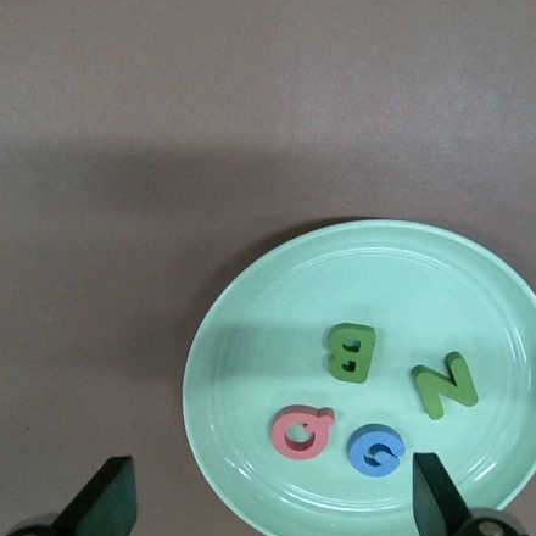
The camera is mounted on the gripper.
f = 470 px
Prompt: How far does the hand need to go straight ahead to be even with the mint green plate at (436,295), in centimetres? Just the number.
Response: 9

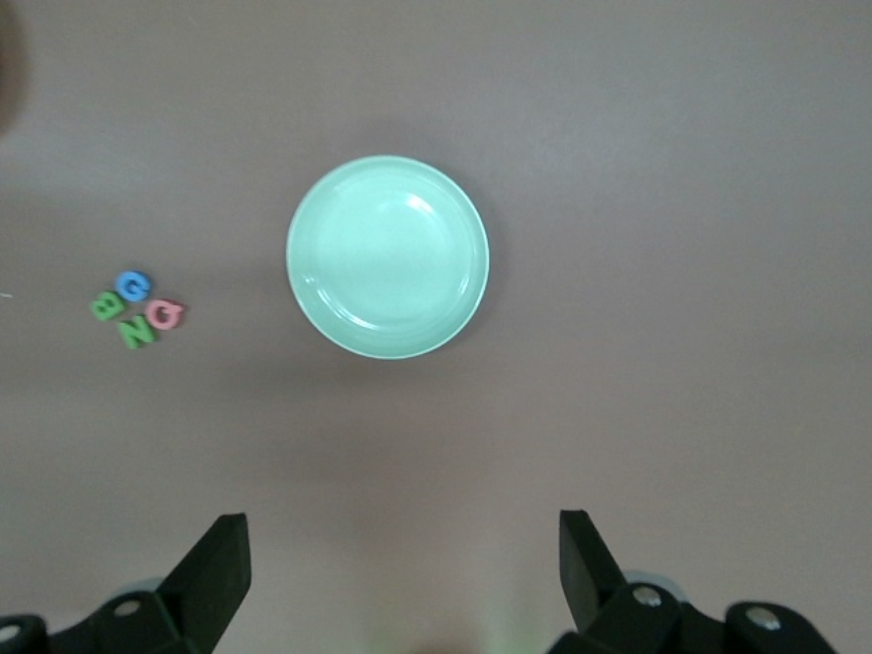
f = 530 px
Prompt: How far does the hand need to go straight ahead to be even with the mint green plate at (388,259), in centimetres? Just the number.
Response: 39

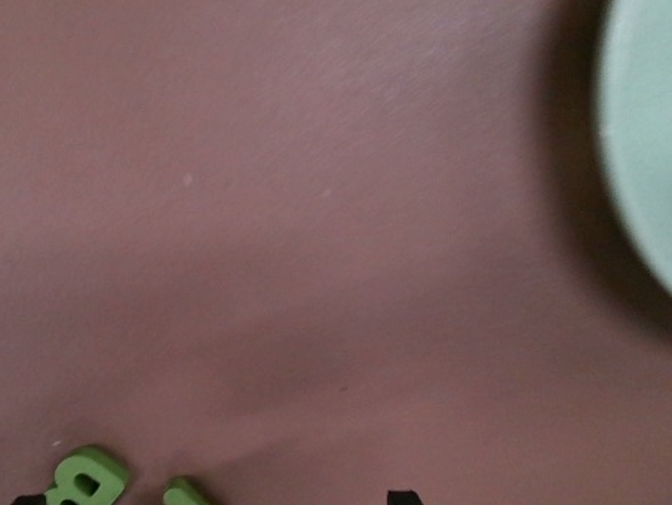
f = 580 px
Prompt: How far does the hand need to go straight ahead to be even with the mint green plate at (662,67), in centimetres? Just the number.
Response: 5

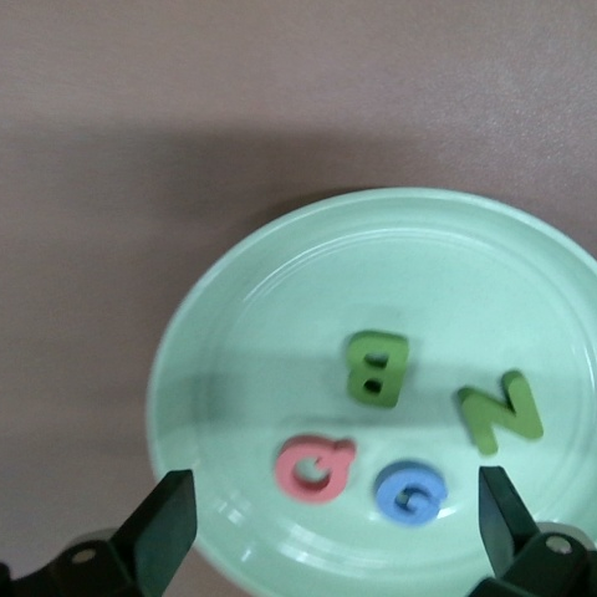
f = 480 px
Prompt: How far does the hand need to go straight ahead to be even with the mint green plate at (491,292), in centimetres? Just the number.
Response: 3

